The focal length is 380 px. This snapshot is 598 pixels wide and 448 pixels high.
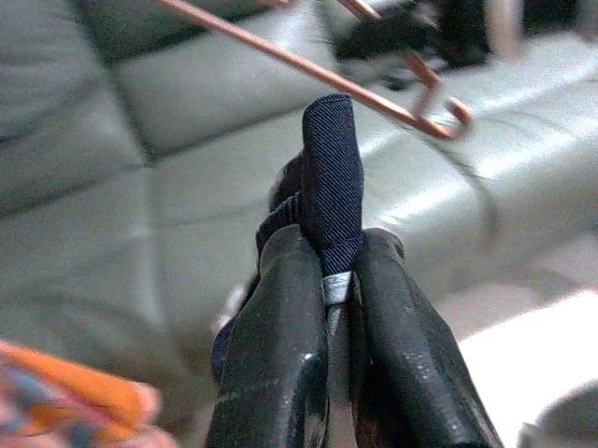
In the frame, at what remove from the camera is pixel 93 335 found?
538 mm

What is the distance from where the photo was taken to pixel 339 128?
0.084 m

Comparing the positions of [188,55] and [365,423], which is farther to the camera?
[188,55]

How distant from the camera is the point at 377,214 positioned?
2.024 feet

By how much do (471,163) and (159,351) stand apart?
1.924 ft

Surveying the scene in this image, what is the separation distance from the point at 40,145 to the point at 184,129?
309 mm

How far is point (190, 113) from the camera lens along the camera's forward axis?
0.885 metres

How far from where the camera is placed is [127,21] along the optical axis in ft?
2.788

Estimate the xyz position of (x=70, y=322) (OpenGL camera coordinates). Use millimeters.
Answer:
(-337, -145, -552)

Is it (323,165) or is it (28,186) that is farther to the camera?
(28,186)

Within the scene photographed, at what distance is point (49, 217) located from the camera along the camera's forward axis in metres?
0.790

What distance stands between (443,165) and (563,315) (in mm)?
410

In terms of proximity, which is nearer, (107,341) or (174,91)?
(107,341)

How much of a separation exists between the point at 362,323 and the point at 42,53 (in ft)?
3.349

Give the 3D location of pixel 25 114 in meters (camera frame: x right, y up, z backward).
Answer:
(-0.596, 0.237, -0.819)

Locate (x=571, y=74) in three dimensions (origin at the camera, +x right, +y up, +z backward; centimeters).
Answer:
(57.6, 31.9, -80.3)

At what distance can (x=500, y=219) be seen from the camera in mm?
691

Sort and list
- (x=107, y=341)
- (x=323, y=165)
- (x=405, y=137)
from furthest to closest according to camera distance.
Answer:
(x=405, y=137) > (x=107, y=341) > (x=323, y=165)

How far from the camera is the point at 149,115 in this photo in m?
0.881

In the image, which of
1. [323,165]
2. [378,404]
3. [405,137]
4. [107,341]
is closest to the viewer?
[378,404]

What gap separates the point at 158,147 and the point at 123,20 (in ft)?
0.943

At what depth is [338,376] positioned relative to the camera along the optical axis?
74 mm
